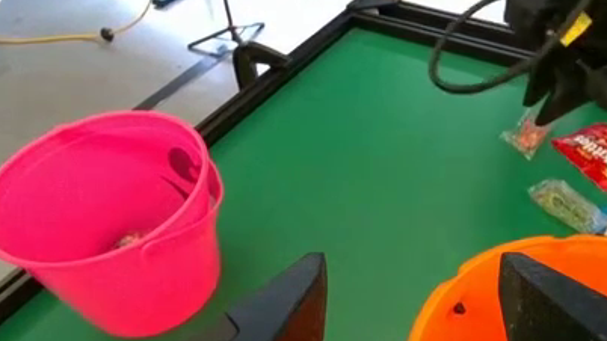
Prompt: Give me the depth of pixel (160,166). (Unit: mm) Answer in a sentence.
Response: The camera depth at pixel (160,166) is 410 millimetres.

Prompt: Is it pixel (320,2) or pixel (29,322) that's farther from the camera? Answer in a sentence.
Response: In terms of distance to the camera, between pixel (320,2) and pixel (29,322) the larger belongs to pixel (320,2).

Prompt: I want to know how far pixel (230,287) is from the camera. (Unit: mm) Answer in a sentence.
Response: Looking through the camera, pixel (230,287) is about 399 millimetres away.

Prompt: I need the actual distance from pixel (29,322) to pixel (470,301), not the on-screen one. (Unit: mm) Answer in a sentence.
Response: The straight-line distance between pixel (29,322) and pixel (470,301) is 339 millimetres.

Prompt: Measured from the camera, is pixel (470,301) farther than pixel (9,139)?
Response: Nope.

Prompt: What is the Euclidean distance between pixel (320,2) and pixel (230,287)? (Unit: mm) Answer in a sentence.
Response: Measured point to point, pixel (320,2) and pixel (230,287) are 2427 millimetres apart.

Prompt: what is distance of pixel (15,144) to the camera
(Unit: mm) Answer in a sentence.
Response: The z-distance from the camera to pixel (15,144) is 1981 millimetres.

